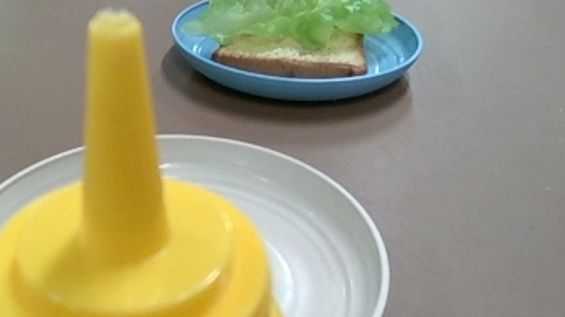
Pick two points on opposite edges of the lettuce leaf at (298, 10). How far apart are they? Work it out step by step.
Real size ≈ 14.9 cm
Edges: (208, 6), (391, 16)
Size in the image = √((391 − 208)² + (16 − 6)²) = 183 px
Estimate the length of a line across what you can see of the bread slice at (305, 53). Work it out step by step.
Real size ≈ 11.4 cm
Edges: (213, 53), (364, 53)
Size in the image = 364 − 213 = 151 px
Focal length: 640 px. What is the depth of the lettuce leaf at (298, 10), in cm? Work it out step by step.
Distance from the camera = focal length × real size ÷ size in the image = 640 × 14.9 ÷ 183 = 52.1 cm
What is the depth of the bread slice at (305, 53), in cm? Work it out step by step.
Distance from the camera = focal length × real size ÷ size in the image = 640 × 11.4 ÷ 151 = 48.3 cm
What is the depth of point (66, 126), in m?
0.435
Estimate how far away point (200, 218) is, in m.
0.077
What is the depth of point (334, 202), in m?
0.326
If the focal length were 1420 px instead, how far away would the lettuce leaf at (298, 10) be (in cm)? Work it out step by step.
Distance from the camera = focal length × real size ÷ size in the image = 1420 × 14.9 ÷ 183 = 115.6 cm
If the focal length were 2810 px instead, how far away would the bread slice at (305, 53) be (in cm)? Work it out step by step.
Distance from the camera = focal length × real size ÷ size in the image = 2810 × 11.4 ÷ 151 = 212.1 cm
